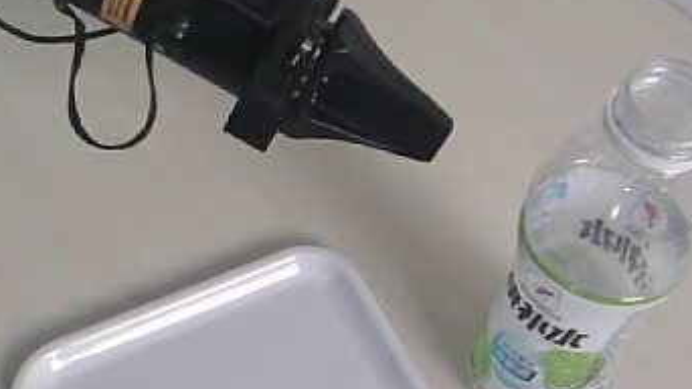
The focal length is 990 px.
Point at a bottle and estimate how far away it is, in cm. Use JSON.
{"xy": [616, 203], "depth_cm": 37.3}
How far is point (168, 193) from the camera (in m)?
0.61
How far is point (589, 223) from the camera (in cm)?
38.4
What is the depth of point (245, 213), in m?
0.60
